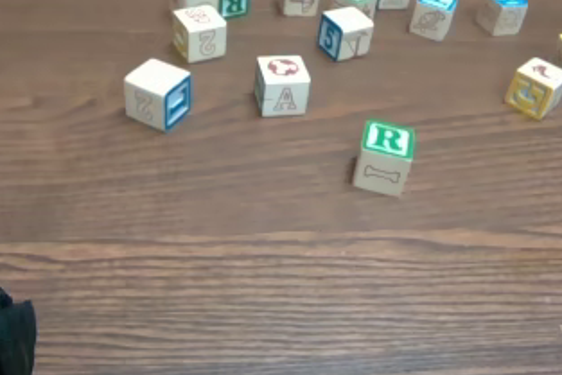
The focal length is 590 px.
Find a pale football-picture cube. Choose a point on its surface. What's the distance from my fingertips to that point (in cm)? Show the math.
Where the fingertips would meet: pixel (294, 322), depth: about 9.5 cm
Pale football-picture cube: pixel (281, 72), depth: about 38.2 cm
Forward = object depth - fingertip depth = 38.2 - 9.5 = 28.7 cm
Right of the fingertips: about -1.2 cm
Down from the fingertips: about -6.2 cm
Total distance = sqrt(forward^2 + right^2 + down^2) = sqrt(28.7^2 + (-1.2)^2 + (-6.2)^2) = 29.4 cm
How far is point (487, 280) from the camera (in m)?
0.305
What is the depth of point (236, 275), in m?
0.289
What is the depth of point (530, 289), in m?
0.304
